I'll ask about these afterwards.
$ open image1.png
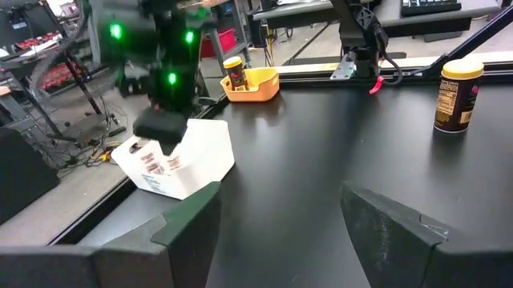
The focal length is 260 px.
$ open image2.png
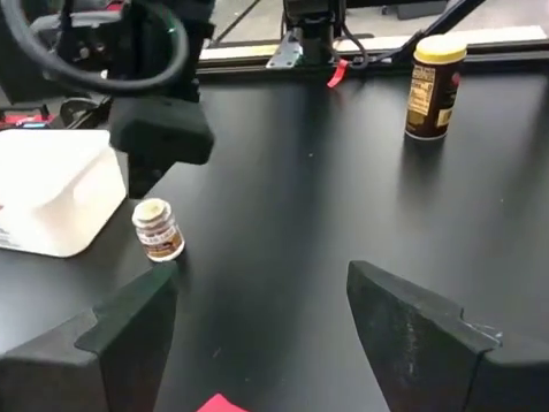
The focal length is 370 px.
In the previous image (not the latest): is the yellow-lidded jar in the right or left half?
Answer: right
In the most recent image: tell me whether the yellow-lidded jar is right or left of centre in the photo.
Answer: right
